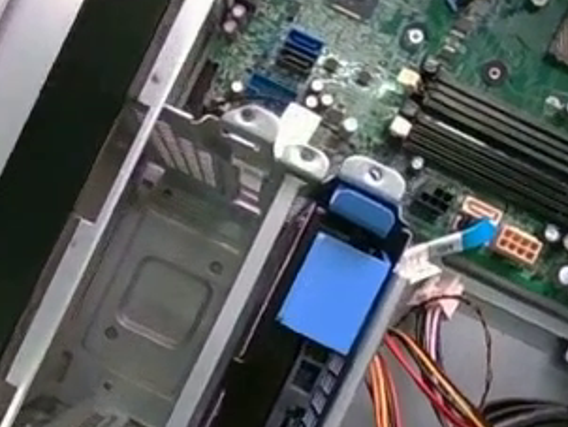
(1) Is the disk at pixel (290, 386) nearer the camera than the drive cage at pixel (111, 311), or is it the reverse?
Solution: disk
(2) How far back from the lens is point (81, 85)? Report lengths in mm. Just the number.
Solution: 177
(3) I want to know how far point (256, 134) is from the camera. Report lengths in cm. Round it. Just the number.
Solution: 19
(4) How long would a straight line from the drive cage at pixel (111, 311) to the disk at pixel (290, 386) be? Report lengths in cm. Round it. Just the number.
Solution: 17
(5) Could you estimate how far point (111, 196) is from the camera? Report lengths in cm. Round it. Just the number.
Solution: 18
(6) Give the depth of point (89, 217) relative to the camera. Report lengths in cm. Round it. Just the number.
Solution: 18
